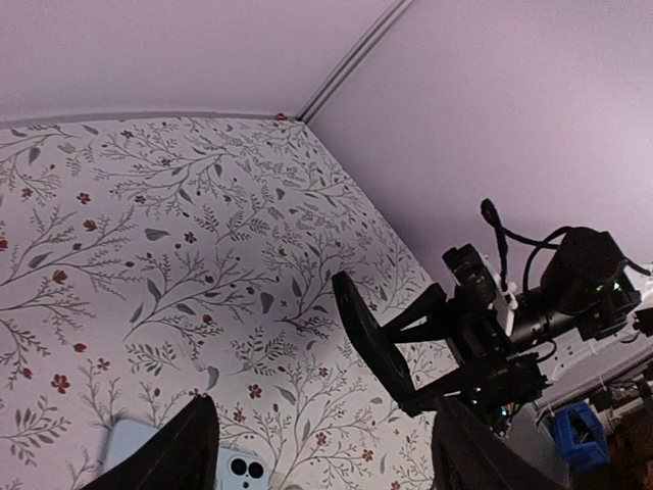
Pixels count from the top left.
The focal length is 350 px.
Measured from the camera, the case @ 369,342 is twenty-three centimetres away.
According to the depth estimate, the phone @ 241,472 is twenty-six centimetres from the camera.
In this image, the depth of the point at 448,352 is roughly sixty-three centimetres.
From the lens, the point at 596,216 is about fifty-nine centimetres away.
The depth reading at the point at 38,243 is twenty-seven centimetres.
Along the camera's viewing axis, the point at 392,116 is seventy-eight centimetres out.
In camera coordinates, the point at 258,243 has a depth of forty-eight centimetres.
